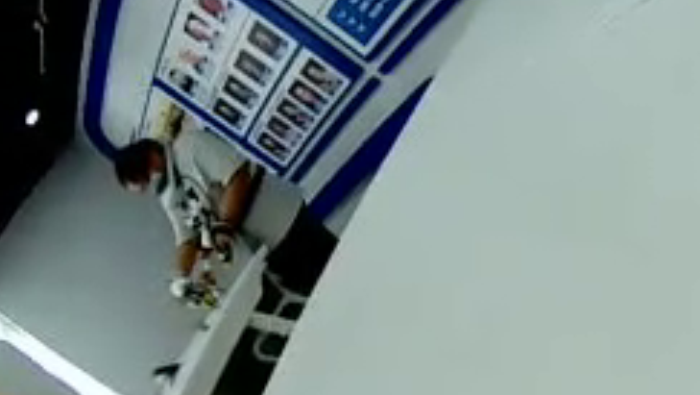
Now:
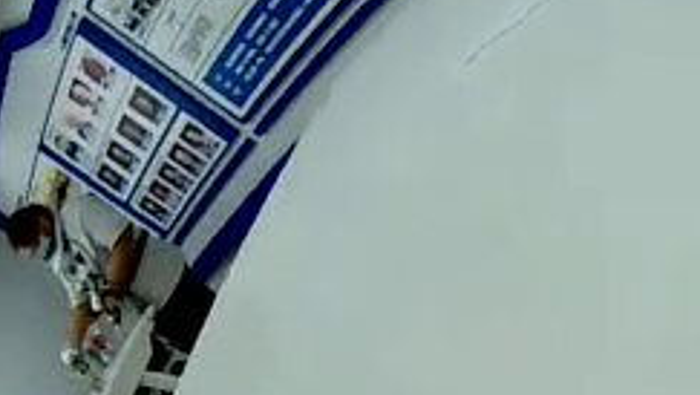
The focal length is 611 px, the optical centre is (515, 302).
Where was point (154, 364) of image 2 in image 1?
[263, 305]
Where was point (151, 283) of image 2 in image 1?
[265, 221]
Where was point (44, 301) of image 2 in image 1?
[152, 236]
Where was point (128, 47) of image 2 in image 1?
out of view
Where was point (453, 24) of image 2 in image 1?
out of view
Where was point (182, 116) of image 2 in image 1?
[304, 53]
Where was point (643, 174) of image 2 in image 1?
out of view
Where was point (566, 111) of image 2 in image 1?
out of view
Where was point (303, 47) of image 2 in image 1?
out of view
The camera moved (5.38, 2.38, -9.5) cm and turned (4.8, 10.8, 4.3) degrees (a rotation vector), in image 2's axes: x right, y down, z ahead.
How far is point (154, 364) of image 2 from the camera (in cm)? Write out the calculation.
Same point in image 1: (263, 305)
Lens distortion: too large to triangulate
Depth ≈ 193.8 cm
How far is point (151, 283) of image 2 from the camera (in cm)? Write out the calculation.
Same point in image 1: (265, 221)
Lens distortion: too large to triangulate
Depth ≈ 215.0 cm
